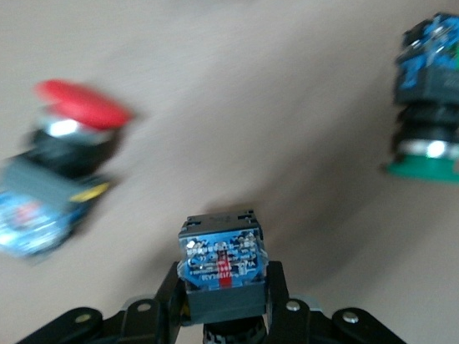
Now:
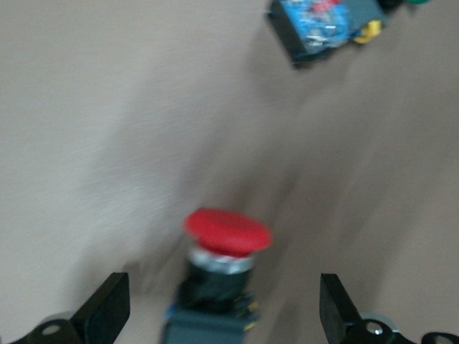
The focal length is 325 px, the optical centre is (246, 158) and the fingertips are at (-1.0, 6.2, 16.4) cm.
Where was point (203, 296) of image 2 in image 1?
[43, 153]
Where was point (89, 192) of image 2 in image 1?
out of view
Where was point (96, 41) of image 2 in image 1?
out of view
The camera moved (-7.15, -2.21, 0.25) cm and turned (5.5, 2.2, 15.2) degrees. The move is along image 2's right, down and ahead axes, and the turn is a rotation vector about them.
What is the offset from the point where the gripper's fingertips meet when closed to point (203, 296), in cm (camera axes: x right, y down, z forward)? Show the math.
Match in image 1: (43, 153)
Lens distortion: small
With the camera's turn undone = (43, 153) rotated by (-5.5, -2.2, -15.2) degrees = (33, 241)
Disparity in x = 33 - 203 = -170 px
Pixels from centre = 33 - 246 = -213 px
Depth = (focal length · move right - pixels from centre · move ahead) / disparity = (325 · (-7.15) - (-213) · 0.25) / (-170) = (-2323.75 - (-53.25)) / (-170) = -2270.5 / (-170) = 13.4 cm
Right of the camera = (x - centre x) · depth / focal length = (203 - 246) · 13.4 / 325 = -1.8 cm
Down from the camera = (y - centre y) · depth / focal length = (296 - 158) · 13.4 / 325 = 5.7 cm
Offset = (right, down, depth) - fingertips = (-1.8, 5.7, 13.4) - (-1.0, 6.2, 16.4) = (-0.8, -0.5, -3.0) cm
Is that point where the fingertips would close? maybe
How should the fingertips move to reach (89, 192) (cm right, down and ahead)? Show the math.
Match in image 1: out of view, so can't triangulate
Depth ≈ 15.1 cm
Right of the camera = (x - centre x) · depth / focal length = (89 - 246) · 15.1 / 325 = -7.3 cm
Down from the camera = (y - centre y) · depth / focal length = (192 - 158) · 15.1 / 325 = 1.6 cm
Offset = (right, down, depth) - fingertips = (-7.3, 1.6, 15.1) - (-1.0, 6.2, 16.4) = (-6.3, -4.6, -1.3) cm
Is that point where the fingertips would close? no
